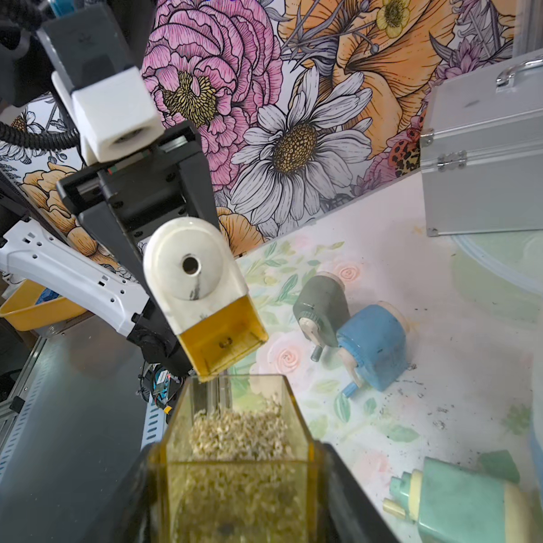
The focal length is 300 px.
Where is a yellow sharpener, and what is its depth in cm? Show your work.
Location: (197, 285)
Opposite edges: (164, 223), (240, 359)
Apparent span = √((240 − 164)² + (359 − 223)²) = 156 px
Physical span ≈ 8.4 cm
Distance from the camera = focal length × physical span ÷ apparent span = 300 × 8.4 ÷ 156 = 16.2 cm
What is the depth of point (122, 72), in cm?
13.6
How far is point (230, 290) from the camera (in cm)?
16.8
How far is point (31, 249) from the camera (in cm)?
35.9
